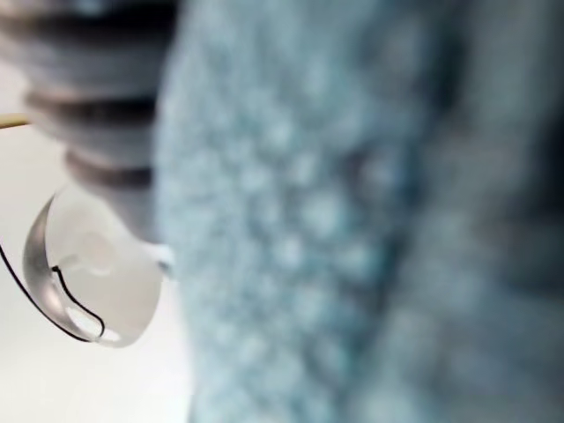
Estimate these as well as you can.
the point at (170, 154) distance from viewpoint: 62 mm.
the point at (403, 141) distance from viewpoint: 33 mm.
the point at (410, 367) distance from viewpoint: 37 mm.
the point at (52, 122) distance from viewpoint: 73 mm.
the point at (484, 366) distance from viewpoint: 33 mm.
the point at (381, 72) distance from viewpoint: 36 mm.
d(the point at (381, 72), the point at (484, 366)): 40 mm.
